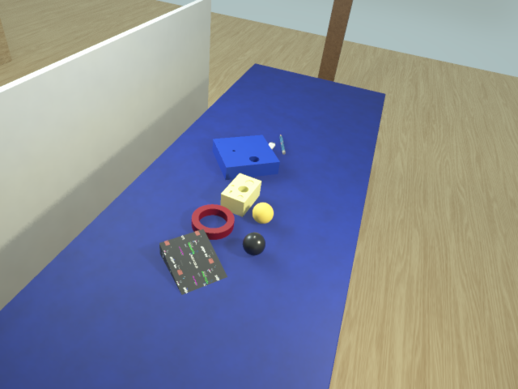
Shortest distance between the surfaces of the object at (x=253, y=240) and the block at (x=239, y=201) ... 0.101 meters
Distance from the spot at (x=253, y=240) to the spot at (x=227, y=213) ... 0.143 meters
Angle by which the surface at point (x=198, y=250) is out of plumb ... 74 degrees
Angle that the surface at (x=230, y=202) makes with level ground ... 89 degrees
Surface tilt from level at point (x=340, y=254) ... 0 degrees
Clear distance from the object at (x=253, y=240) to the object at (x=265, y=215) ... 0.062 meters
